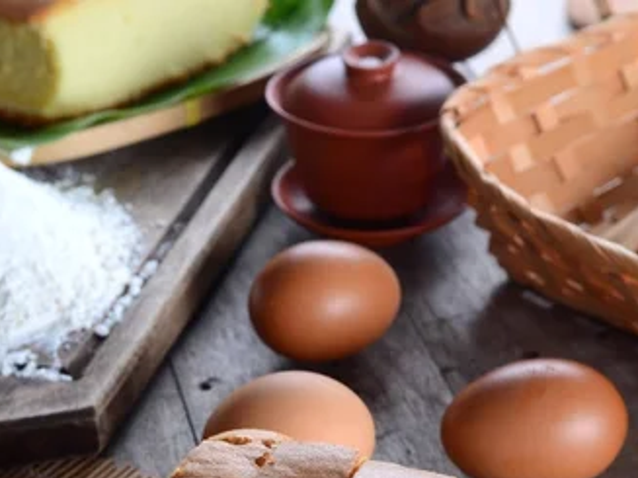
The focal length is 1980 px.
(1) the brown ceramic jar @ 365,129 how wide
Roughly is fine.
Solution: 3 inches
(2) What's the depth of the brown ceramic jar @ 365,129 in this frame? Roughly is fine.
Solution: 31 inches
